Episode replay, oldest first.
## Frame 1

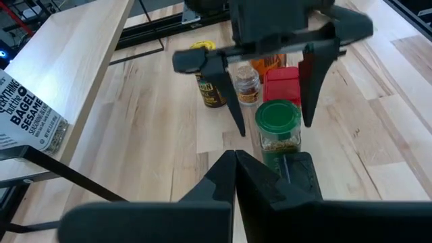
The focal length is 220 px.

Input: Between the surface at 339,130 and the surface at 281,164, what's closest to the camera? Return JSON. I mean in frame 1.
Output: {"value": "surface at 281,164"}
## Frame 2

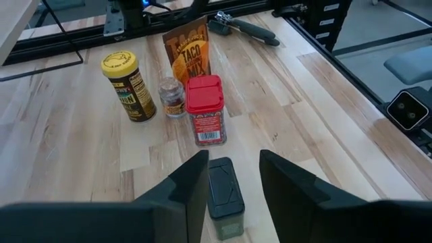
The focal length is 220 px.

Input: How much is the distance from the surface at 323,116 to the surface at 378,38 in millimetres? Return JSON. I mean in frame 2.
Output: {"value_mm": 2020}
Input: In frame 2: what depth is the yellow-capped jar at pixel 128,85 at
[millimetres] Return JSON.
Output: {"value_mm": 309}
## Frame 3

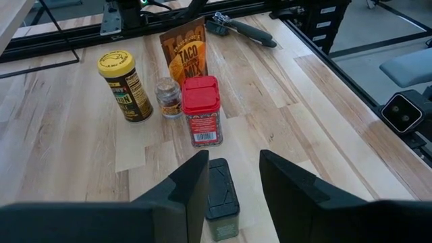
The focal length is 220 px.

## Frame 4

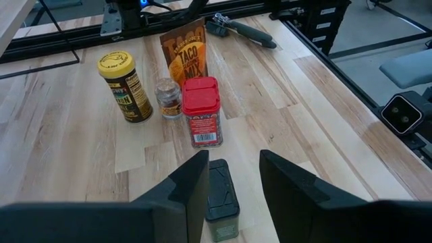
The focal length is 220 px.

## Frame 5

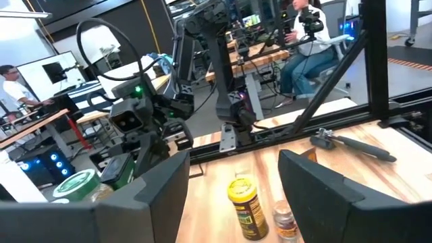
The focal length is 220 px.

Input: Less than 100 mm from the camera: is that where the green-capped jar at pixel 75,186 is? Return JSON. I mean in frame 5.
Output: {"value": false}
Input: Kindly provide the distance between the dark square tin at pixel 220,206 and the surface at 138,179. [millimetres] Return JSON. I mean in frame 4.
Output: {"value_mm": 157}
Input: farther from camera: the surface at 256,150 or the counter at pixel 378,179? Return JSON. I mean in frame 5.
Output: {"value": "surface at 256,150"}
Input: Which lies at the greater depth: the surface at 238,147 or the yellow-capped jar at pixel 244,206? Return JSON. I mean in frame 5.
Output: {"value": "surface at 238,147"}
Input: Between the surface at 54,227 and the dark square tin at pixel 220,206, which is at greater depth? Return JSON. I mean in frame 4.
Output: {"value": "dark square tin at pixel 220,206"}
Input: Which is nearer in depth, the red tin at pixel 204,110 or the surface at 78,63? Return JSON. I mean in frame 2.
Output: {"value": "red tin at pixel 204,110"}
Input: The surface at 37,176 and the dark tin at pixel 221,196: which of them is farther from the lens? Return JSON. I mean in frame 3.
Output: {"value": "surface at 37,176"}
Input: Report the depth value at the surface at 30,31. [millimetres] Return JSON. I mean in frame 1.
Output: {"value_mm": 3179}
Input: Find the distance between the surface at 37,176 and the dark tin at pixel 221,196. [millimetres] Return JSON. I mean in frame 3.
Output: {"value_mm": 288}
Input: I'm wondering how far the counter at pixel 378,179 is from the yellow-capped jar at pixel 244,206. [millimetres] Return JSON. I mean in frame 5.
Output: {"value_mm": 276}
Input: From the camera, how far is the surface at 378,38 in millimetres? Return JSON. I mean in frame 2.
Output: {"value_mm": 1819}
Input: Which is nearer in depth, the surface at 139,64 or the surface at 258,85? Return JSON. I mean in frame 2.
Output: {"value": "surface at 258,85"}
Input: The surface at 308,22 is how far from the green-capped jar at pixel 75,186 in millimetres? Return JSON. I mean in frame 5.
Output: {"value_mm": 2165}
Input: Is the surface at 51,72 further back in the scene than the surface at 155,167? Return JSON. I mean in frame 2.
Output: {"value": true}
